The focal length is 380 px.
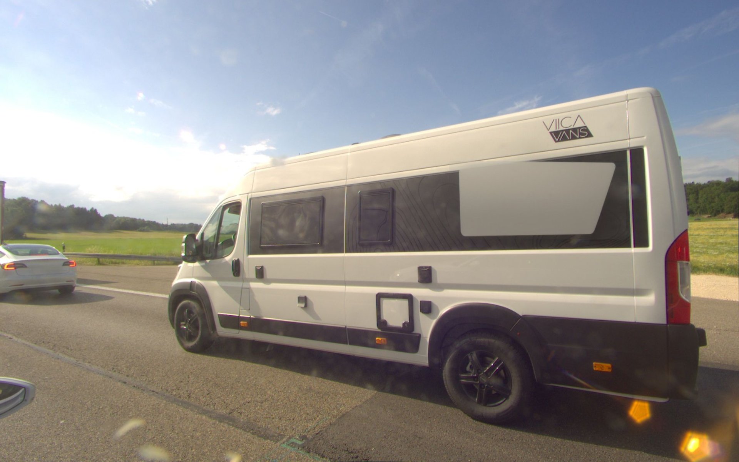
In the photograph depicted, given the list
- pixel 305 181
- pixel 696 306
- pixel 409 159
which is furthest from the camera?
pixel 305 181

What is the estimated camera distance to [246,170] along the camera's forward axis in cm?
470

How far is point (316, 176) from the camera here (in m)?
4.10

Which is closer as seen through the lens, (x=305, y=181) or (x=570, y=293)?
(x=570, y=293)

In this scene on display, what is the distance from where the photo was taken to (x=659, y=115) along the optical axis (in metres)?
2.57

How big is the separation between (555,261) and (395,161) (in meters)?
1.63

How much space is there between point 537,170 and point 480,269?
859mm

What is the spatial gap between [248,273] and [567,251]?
3433 mm

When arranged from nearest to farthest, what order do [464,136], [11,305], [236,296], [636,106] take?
[636,106]
[464,136]
[236,296]
[11,305]

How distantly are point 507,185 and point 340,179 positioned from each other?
166 centimetres

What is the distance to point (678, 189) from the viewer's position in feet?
8.12

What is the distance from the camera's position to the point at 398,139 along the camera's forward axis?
11.8 ft

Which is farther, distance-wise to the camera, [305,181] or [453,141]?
[305,181]

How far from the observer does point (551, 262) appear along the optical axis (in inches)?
111

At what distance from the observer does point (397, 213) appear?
11.6 feet

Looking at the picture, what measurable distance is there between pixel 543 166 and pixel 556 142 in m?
0.22

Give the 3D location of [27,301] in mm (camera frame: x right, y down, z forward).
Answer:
(-8726, 1547, 9625)

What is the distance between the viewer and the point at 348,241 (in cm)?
379

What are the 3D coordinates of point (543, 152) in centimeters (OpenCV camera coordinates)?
(134, -63, 292)

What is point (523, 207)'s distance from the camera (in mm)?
3168

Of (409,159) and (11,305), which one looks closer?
(409,159)

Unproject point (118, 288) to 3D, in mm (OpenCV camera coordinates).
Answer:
(-7997, 1541, 12033)

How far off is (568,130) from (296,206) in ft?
8.92
